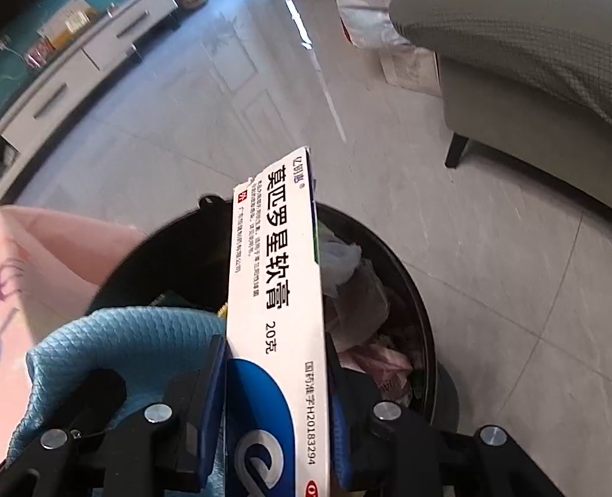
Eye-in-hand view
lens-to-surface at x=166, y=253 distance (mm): 229
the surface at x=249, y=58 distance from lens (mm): 1182
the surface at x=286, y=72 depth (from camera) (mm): 1038
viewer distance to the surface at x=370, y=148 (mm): 762
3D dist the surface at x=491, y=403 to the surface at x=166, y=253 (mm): 490
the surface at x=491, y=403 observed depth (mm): 448
